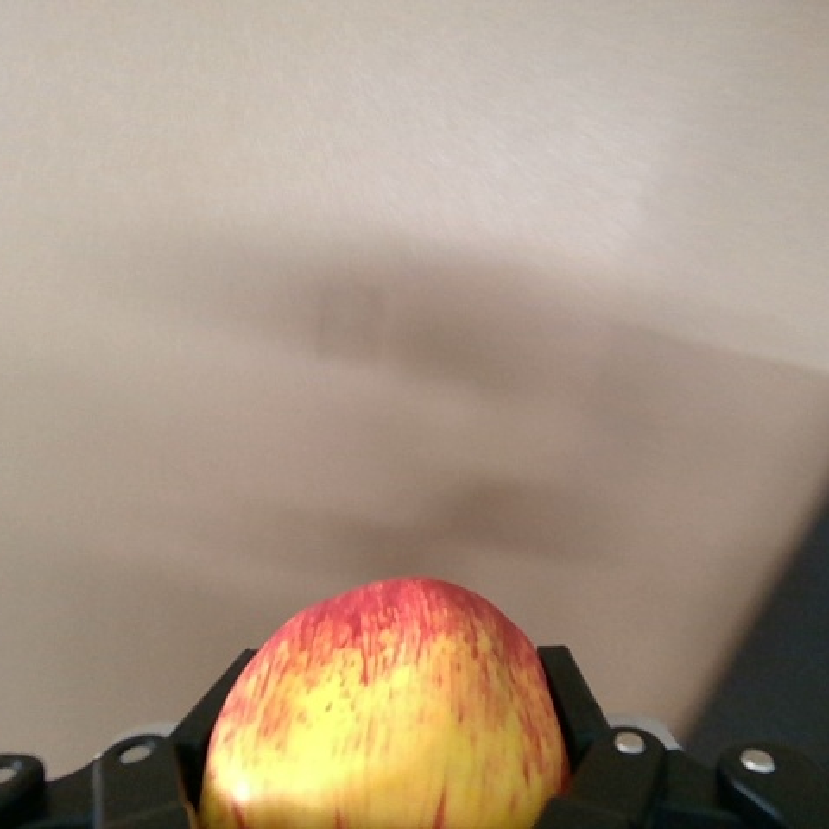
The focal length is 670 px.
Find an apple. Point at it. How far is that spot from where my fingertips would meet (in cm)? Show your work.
Where the fingertips would meet: at (407, 675), depth ≈ 16.4 cm
Apple: at (396, 708), depth ≈ 10.4 cm
Ahead = object depth - fingertip depth = 10.4 - 16.4 = -6.0 cm
Right of the fingertips ≈ 0.2 cm
Down from the fingertips ≈ -1.8 cm
Distance = √(ahead² + right² + down²) = √((-6.0)² + 0.2² + (-1.8)²) = 6.3 cm
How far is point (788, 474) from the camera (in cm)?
25.4
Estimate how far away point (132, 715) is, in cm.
29.1
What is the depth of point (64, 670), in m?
0.286
